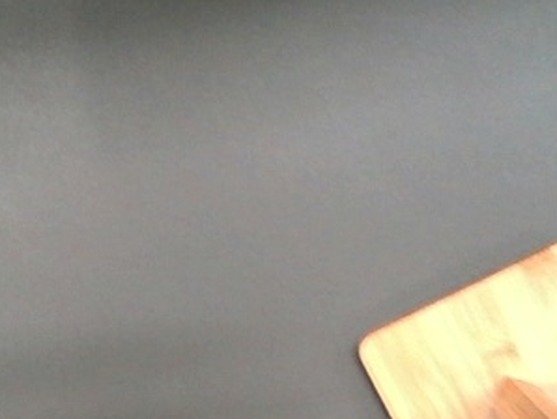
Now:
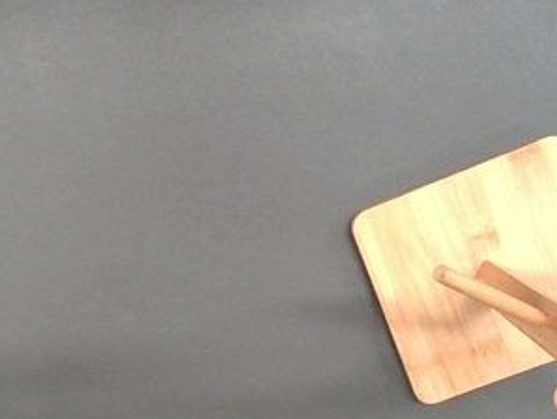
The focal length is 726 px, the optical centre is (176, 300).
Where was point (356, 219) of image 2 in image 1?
[362, 344]
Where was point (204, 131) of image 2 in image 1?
[192, 264]
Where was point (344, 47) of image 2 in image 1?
[333, 165]
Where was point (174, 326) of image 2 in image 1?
out of view
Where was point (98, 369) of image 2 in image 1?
out of view
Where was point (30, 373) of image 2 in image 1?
out of view
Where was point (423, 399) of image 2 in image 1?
out of view
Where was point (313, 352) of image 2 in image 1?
out of view
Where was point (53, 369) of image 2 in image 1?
out of view
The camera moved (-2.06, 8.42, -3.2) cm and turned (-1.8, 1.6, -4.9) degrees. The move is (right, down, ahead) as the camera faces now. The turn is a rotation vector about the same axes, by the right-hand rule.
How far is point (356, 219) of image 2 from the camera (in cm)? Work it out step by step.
Match in image 1: (362, 344)
Lens distortion: small
Without the rotation = (362, 344) rotated by (1.8, -1.6, 4.9) degrees = (337, 336)
Parallax in y = 336 - 219 = 117 px
Pixels from centre = 336 - 300 = 36 px
Depth = (focal length * move down - pixels from centre * move ahead) / parallax = (726 * 8.42 - 36 * (-3.2)) / 117 = (6112.92 - (-115.2)) / 117 = 6228.12 / 117 = 53.2 cm
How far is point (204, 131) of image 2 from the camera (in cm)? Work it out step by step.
Match in image 1: (192, 264)
Lens distortion: small
Without the rotation = (192, 264) rotated by (1.8, -1.6, 4.9) degrees = (176, 242)
Parallax in y = 242 - 131 = 111 px
Pixels from centre = 242 - 300 = -58 px
Depth = (focal length * move down - pixels from centre * move ahead) / parallax = (726 * 8.42 - (-58) * (-3.2)) / 111 = (6112.92 - 185.6) / 111 = 5927.32 / 111 = 53.4 cm
